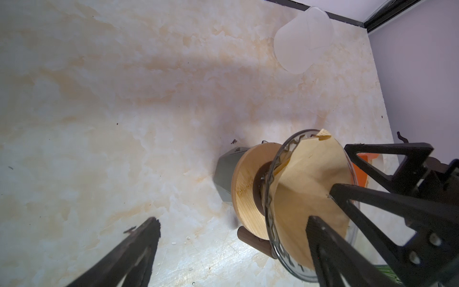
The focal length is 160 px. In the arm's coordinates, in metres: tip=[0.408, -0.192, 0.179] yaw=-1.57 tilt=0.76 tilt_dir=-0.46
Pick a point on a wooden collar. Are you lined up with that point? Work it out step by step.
Wooden collar: pixel (245, 189)
Going straight down, the gripper lands at: (188, 194)
Offset right in the picture ≈ 0.043 m
Offset up in the picture ≈ 0.014 m
Picture right, in the arm's axes = (cos(yaw), sin(yaw)) = (cos(-1.57), sin(-1.57)) = (0.001, -1.000)
Picture up, in the arm's axes = (-sin(yaw), cos(yaw)) = (1.000, 0.001)
Move = offset right · picture right + offset up · picture up = 0.043 · (0.001, -1.000) + 0.014 · (1.000, 0.001) = (0.014, -0.043) m
Target = tip + move = (0.408, -0.192) + (0.014, -0.043) = (0.422, -0.235) m
Distance to move = √(0.014² + (-0.043)²) = 0.045 m
Lined up (within 0.02 m)? 0.045 ≥ 0.02, so no
